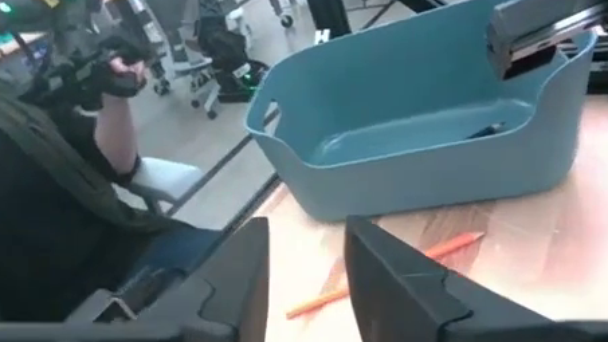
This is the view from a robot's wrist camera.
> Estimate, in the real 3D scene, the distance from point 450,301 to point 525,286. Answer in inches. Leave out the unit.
11.1
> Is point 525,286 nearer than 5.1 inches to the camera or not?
no
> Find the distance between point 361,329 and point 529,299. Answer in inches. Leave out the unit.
10.0
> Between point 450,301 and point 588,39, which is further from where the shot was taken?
point 588,39
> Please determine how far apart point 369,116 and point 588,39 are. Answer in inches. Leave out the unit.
9.6
